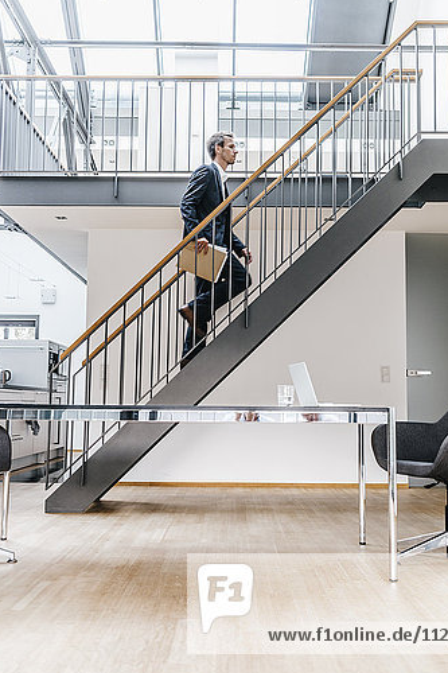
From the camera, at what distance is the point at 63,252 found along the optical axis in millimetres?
8913

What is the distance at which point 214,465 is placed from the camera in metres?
7.32

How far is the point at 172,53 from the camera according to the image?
1086 centimetres

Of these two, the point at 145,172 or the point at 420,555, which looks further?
the point at 145,172

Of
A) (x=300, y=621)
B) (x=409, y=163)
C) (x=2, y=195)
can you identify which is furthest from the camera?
(x=2, y=195)

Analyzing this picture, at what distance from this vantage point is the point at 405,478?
24.6 ft

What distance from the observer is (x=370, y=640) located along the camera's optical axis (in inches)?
98.4

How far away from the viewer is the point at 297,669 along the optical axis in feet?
7.19

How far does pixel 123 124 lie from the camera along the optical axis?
10811mm

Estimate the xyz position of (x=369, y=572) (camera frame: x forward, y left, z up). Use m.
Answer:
(3.52, -0.66, -1.08)

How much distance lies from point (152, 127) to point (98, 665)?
23.9 feet

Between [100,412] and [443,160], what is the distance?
127 inches

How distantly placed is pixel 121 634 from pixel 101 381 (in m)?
4.91

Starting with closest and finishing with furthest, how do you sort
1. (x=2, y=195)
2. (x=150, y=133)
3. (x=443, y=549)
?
(x=443, y=549), (x=2, y=195), (x=150, y=133)

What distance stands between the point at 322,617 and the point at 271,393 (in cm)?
464

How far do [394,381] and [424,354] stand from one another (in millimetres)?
438

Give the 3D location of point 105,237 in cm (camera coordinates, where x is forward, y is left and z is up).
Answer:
(762, 117, 98)

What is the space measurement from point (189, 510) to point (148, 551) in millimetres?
1599

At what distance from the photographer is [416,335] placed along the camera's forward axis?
7562 mm

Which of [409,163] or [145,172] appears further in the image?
[145,172]

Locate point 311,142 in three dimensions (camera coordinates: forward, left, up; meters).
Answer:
(9.27, -1.06, 2.35)

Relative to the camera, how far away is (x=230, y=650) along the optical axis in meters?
2.37

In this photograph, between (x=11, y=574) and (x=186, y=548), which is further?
(x=186, y=548)
